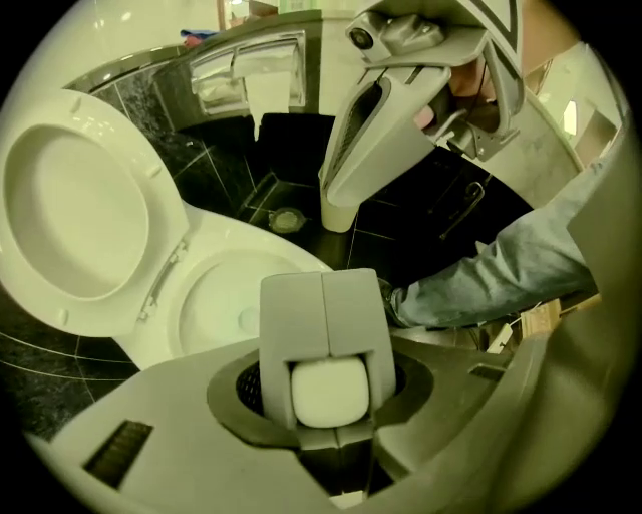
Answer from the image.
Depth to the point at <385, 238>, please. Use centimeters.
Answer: Approximately 81.4 cm.
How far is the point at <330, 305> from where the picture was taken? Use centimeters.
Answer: About 8.7 cm from the camera.
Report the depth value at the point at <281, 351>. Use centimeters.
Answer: It's roughly 7.6 cm from the lens.
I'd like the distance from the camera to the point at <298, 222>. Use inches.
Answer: Approximately 33.9 in.
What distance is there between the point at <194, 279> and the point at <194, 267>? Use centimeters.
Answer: It comes to 2.9 cm.
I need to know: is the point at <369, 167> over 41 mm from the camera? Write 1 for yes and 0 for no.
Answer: 1
